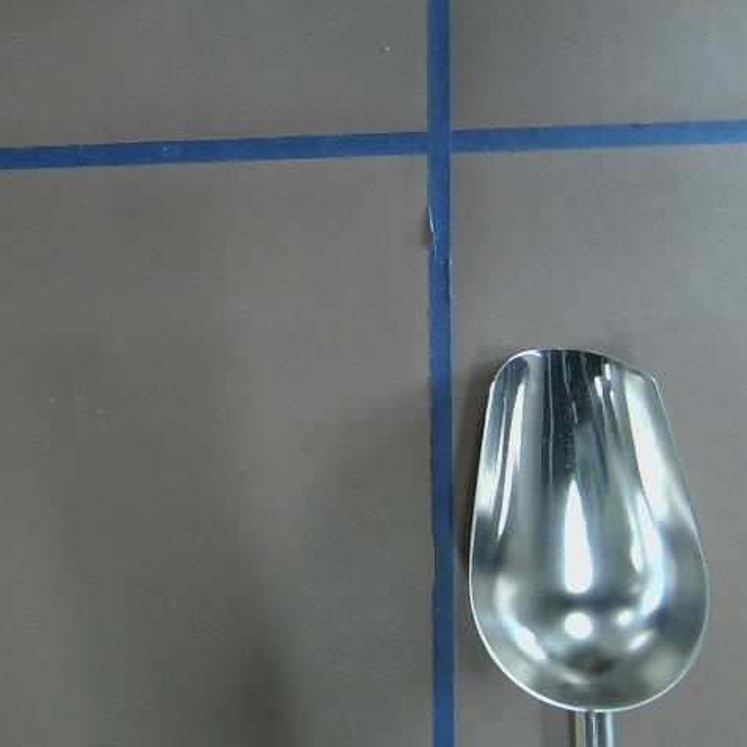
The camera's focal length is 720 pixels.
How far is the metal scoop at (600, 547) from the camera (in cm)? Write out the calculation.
Physical size ≈ 10.3 cm
Endpoints: (470, 547), (702, 547)
Apparent size = 702 - 470 = 232 px
Distance = focal length × physical size / apparent size = 720 × 10.3 / 232 = 32.0 cm
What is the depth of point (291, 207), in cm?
33.4
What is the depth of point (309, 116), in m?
0.330
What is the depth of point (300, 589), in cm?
35.0
